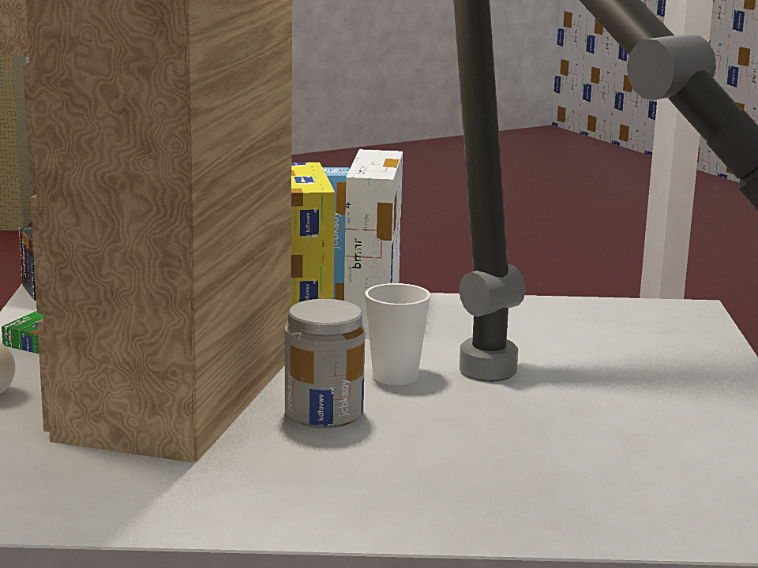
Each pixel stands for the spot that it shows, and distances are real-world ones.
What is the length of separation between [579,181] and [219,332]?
12.758 ft

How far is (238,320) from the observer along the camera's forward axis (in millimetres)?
1541

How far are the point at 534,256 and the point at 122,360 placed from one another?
2983 millimetres

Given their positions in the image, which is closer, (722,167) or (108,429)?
(108,429)

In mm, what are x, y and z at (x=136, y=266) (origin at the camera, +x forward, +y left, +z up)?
(1410, 242, 18)

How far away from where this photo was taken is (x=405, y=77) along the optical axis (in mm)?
5707

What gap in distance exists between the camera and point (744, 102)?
5.197m

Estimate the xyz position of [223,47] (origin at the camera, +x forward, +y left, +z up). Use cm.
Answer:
(141.3, 15.5, 23.6)

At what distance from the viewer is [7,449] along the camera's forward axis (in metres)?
1.482

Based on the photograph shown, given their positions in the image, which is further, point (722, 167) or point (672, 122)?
point (722, 167)

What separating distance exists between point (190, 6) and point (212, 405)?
16.66 inches

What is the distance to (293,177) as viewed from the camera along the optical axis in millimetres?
1773

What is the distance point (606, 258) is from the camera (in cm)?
433.5

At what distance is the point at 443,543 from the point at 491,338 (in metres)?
0.418

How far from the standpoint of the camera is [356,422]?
5.145 ft

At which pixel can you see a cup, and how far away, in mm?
(396, 330), 1642 mm

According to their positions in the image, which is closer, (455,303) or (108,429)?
(108,429)

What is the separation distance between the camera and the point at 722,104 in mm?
1251

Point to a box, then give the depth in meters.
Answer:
(372,224), 1.767 meters
